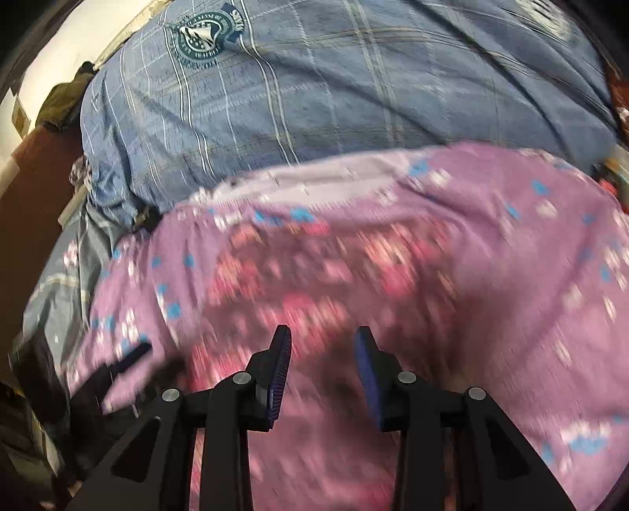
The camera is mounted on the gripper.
**Question:** Could you check if pixel (143, 301) is closer to the camera than 56 cm?
**Answer:** Yes

**Question:** Pixel (491, 266) is how far from the camera? Report lengths in cm. Tell me briefly.
**Answer:** Pixel (491, 266) sits about 16.3 cm away.

**Question:** Find the distance between pixel (425, 200) and the camera. Report lengths in cm. Tell me briefly.
**Answer:** 22.7 cm or so.

**Question:** I'm wondering how far pixel (483, 197) is from pixel (317, 65). Report lengths in cm. Tell me briefly.
**Answer:** approx 24.8 cm

**Question:** Can you see whether pixel (483, 197) or pixel (355, 473) is farther from the camera? Tell me briefly.
**Answer:** That's pixel (483, 197).

**Question:** Which of pixel (317, 65) and pixel (238, 326) is at the front, depth-wise? Tell me briefly.
**Answer:** It looks like pixel (238, 326) is nearer.

